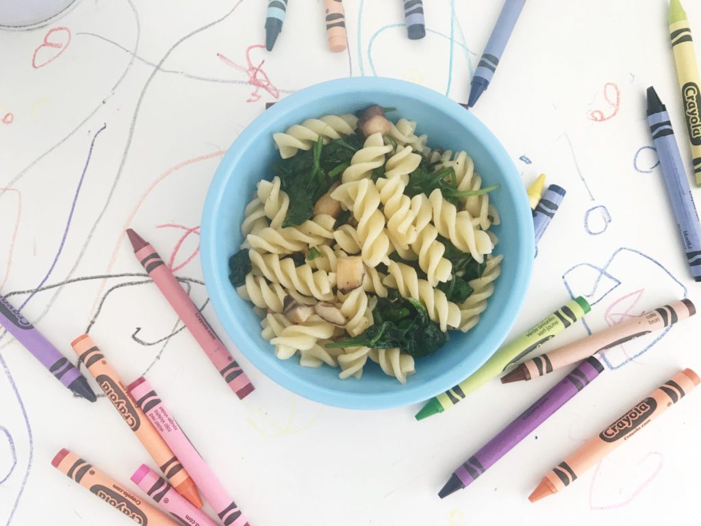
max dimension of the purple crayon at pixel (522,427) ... 9.2 cm.
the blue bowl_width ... 13.4 cm.
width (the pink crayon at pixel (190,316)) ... 0.8 cm.
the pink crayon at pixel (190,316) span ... 9.0 cm.
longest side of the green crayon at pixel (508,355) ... 9.1 cm.
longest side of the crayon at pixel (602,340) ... 9.2 cm.
